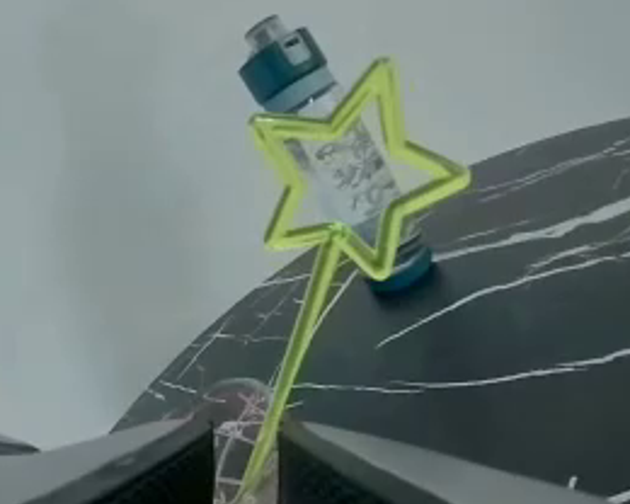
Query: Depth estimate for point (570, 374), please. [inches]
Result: Depth: 7.1 in.
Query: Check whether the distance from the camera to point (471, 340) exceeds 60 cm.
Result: no
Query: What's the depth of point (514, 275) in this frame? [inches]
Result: Maybe 10.9 in.
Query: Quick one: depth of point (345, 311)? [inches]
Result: About 14.4 in from the camera.
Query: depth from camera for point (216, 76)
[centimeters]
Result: 56.0 cm, roughly.
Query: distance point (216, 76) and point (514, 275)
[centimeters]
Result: roughly 52.9 cm
